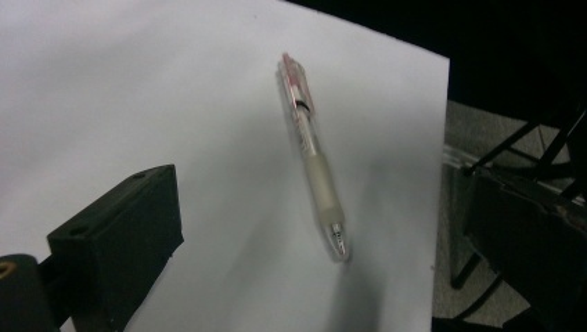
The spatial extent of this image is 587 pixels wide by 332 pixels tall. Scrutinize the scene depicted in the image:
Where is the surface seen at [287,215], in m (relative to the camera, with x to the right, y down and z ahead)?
(-0.003, 0.024, 0.146)

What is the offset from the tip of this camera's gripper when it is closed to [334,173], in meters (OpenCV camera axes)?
(0.013, -0.003, 0.053)

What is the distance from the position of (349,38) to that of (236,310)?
0.23m

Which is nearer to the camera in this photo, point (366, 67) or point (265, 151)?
point (265, 151)

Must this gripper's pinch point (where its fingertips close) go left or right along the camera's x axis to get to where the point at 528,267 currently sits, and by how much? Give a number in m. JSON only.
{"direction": "right", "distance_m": 0.045}

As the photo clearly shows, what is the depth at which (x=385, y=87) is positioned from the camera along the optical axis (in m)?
0.22

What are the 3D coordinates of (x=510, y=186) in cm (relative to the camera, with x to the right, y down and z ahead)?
(5.4, 0.5, 7.4)

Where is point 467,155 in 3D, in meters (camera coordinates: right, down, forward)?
(0.594, -0.037, 1.023)

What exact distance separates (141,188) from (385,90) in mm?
189

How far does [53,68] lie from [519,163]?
113.7 centimetres

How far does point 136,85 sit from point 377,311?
0.18m

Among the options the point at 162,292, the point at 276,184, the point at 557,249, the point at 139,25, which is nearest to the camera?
the point at 557,249

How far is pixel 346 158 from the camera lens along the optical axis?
174mm

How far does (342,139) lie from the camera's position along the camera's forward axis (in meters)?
0.18

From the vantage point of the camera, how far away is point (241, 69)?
0.690 feet

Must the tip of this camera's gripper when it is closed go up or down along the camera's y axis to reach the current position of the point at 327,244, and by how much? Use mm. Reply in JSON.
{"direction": "down", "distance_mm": 29}

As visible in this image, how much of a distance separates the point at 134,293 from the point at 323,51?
21.7cm

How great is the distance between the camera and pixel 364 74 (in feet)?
0.75

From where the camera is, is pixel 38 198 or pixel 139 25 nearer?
pixel 38 198

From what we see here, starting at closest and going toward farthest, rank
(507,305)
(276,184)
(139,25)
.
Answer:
(276,184) < (139,25) < (507,305)

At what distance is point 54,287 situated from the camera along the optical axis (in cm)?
5.7

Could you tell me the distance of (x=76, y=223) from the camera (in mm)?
61

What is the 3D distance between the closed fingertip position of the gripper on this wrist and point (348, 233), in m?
0.04

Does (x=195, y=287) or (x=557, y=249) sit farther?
(x=195, y=287)

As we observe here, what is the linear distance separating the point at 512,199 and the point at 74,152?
182 millimetres

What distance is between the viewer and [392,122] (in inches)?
7.83

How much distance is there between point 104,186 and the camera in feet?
0.46
